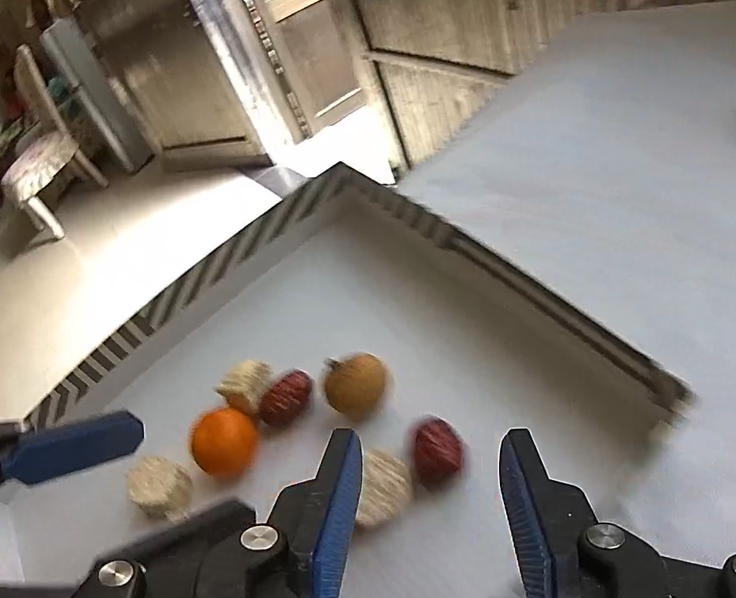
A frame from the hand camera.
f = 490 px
What's the spatial distance between the point at column 70, row 272 and the point at column 92, row 212? [cm] Tell me briefly.
Answer:
Roughly 47.0 cm.
Given the point at column 81, row 489 and the point at column 92, row 212, return the one closer to the camera. Answer in a sentence.
Answer:
It looks like the point at column 81, row 489 is nearer.
Tell me if the point at column 432, row 114 is beyond 150 cm from the camera. True or false?
Answer:
false
Depth check: which is nearer the camera, the point at column 70, row 272 or the point at column 566, row 322? Tell me briefly.
Answer:
Should be the point at column 566, row 322.
